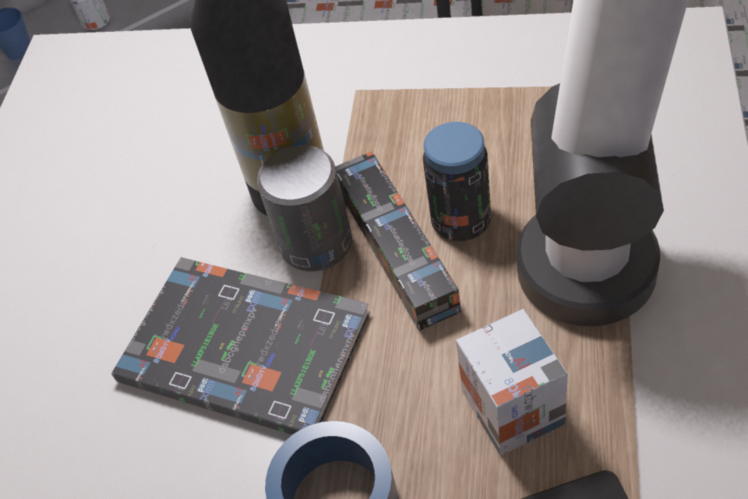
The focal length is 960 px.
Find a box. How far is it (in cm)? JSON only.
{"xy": [513, 381], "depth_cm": 75.2}
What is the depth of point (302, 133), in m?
0.925
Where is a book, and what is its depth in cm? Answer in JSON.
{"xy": [244, 345], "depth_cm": 89.3}
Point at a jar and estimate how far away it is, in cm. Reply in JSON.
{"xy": [457, 181], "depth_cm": 87.5}
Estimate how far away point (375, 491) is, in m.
0.754
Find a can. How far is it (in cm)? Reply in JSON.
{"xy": [305, 207], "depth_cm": 87.3}
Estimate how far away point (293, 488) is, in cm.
80.6
